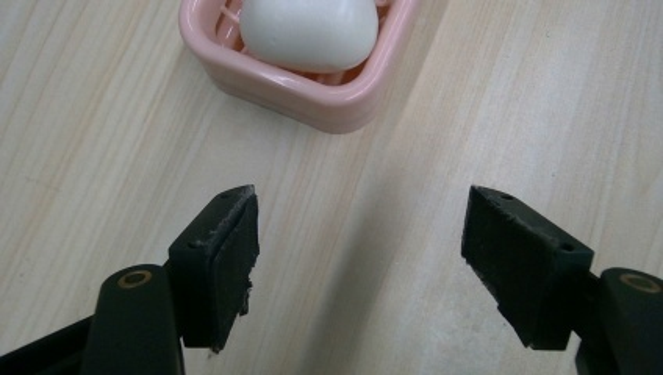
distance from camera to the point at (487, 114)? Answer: About 0.154 metres
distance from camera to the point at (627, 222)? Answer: About 0.147 metres
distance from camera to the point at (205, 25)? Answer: About 0.137 metres
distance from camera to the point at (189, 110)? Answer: About 0.159 metres
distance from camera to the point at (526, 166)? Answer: About 0.151 metres
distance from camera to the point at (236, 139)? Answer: About 0.157 metres
